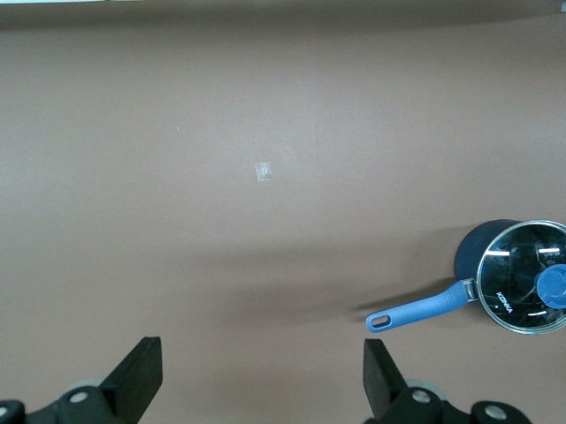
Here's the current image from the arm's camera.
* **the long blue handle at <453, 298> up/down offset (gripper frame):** Down by 9cm.
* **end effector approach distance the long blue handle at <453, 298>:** 33cm.
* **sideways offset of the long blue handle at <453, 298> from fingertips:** Right by 26cm.
